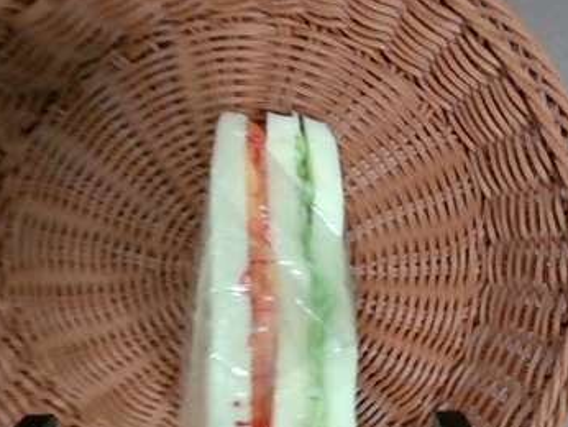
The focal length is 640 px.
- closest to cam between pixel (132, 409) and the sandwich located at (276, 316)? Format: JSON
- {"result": "sandwich located at (276, 316)"}
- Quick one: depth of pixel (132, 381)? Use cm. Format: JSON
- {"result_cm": 29.7}
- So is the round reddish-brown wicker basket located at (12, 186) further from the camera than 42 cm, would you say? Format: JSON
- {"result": false}
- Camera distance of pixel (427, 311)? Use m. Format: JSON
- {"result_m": 0.287}
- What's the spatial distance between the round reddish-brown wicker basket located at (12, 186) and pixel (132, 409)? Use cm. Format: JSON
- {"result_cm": 11.5}
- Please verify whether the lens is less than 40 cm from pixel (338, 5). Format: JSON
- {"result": true}
